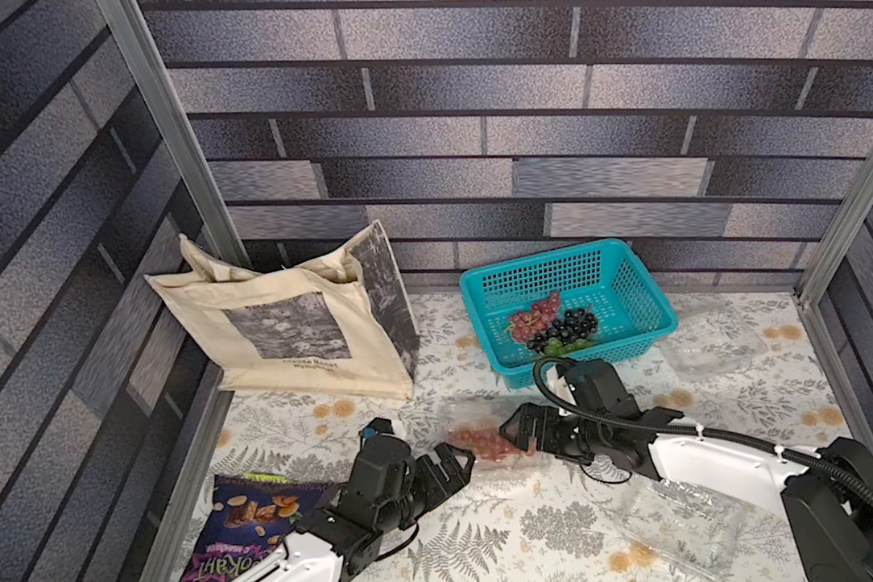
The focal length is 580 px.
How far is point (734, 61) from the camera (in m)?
0.916
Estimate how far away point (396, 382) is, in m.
1.060
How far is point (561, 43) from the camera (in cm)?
89.9
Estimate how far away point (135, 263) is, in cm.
88.7
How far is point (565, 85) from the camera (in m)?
0.947
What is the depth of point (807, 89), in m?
0.951
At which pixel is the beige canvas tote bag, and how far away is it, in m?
(344, 322), 0.949 m
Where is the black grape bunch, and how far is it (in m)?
(574, 323), 1.133 m
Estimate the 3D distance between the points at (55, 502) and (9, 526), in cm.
6.8
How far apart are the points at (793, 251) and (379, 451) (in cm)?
97.3
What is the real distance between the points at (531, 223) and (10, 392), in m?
0.842
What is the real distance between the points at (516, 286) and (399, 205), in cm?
27.6
